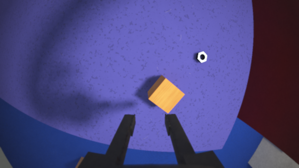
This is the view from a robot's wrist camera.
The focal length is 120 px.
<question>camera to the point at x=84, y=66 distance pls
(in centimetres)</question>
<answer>Approx. 21.3 centimetres</answer>
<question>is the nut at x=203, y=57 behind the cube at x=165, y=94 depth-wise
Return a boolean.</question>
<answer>True</answer>
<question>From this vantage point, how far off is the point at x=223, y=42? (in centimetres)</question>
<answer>Approx. 21.5 centimetres</answer>
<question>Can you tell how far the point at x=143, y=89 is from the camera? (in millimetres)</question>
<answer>Approx. 228 millimetres</answer>
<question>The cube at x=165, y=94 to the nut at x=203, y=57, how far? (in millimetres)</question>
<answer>Approx. 113 millimetres</answer>
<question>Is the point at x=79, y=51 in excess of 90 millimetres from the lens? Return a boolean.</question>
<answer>True</answer>
